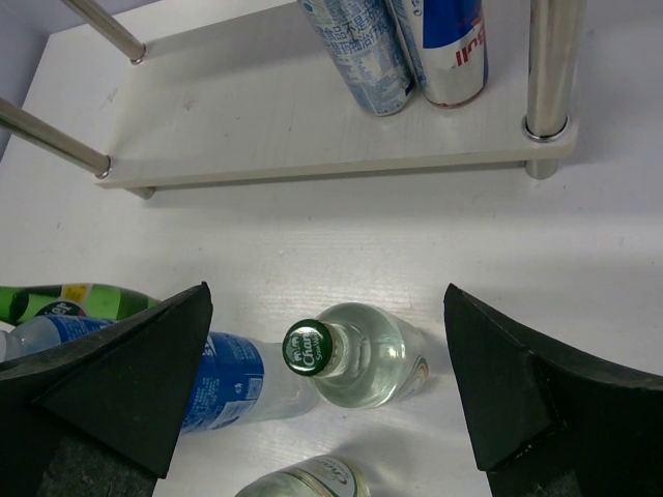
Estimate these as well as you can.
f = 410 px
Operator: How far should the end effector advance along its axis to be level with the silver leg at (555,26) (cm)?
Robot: 12.5 centimeters
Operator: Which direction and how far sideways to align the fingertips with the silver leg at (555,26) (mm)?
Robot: right 108 millimeters
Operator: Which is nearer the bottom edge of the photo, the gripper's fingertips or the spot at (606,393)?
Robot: the spot at (606,393)
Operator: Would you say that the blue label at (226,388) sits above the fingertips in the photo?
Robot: no
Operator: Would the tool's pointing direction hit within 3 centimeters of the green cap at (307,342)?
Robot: no
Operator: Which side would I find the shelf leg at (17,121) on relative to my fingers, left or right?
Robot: left
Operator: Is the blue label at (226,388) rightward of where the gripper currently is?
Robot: no
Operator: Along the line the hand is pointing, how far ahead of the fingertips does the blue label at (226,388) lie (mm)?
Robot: 9 millimeters
